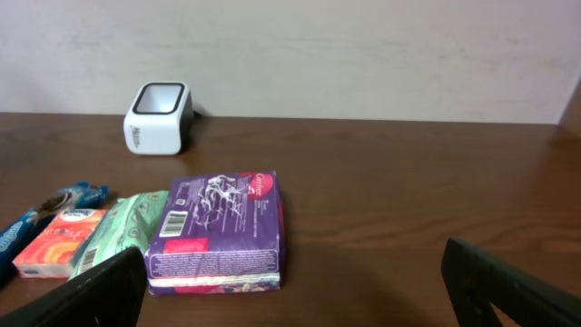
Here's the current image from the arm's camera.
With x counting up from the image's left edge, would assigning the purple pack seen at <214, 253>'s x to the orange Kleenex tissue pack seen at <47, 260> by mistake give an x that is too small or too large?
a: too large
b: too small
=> a
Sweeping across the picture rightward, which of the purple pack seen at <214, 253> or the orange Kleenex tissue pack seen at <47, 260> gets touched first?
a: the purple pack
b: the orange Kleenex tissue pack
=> b
